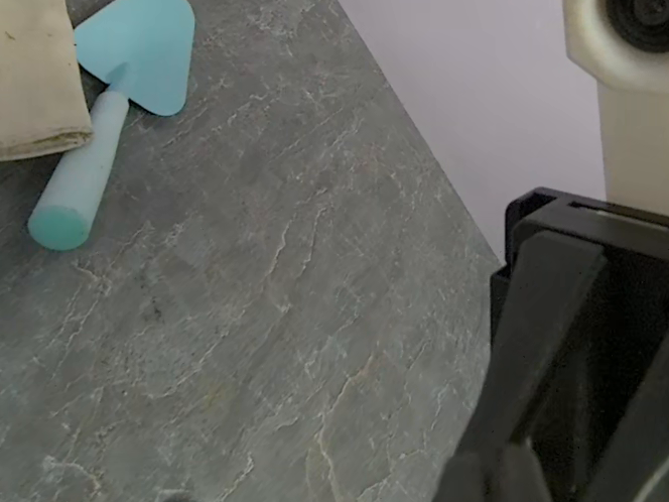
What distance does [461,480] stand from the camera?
90mm

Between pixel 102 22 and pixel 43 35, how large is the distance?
0.04 meters

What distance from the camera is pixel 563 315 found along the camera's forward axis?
0.440 ft

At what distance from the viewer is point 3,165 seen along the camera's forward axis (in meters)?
0.38

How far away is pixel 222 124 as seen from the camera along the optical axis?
1.612 ft

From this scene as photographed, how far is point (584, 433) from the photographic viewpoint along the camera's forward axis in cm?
13.9

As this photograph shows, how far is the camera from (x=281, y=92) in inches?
21.55

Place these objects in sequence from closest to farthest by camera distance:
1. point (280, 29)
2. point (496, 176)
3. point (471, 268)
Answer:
point (280, 29) → point (471, 268) → point (496, 176)

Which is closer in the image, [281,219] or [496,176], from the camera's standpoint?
[281,219]

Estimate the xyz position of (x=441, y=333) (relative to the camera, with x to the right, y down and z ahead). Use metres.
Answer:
(0.090, 0.059, 0.563)

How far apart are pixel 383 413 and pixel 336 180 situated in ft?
0.55

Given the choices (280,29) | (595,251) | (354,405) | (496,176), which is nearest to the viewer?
(595,251)

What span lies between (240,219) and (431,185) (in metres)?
0.24

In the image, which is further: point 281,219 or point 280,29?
point 280,29

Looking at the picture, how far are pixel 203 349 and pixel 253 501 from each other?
78mm

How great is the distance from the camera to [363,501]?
44.6cm

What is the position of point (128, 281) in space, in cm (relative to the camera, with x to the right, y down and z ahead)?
(-10.4, 1.1, 39.8)

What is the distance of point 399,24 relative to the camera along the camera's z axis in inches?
26.84

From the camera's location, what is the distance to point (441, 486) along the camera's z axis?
0.294 feet

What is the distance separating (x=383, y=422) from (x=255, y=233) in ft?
0.47

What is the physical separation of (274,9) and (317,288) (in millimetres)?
245

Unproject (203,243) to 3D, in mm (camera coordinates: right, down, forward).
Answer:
(-74, -8, 440)
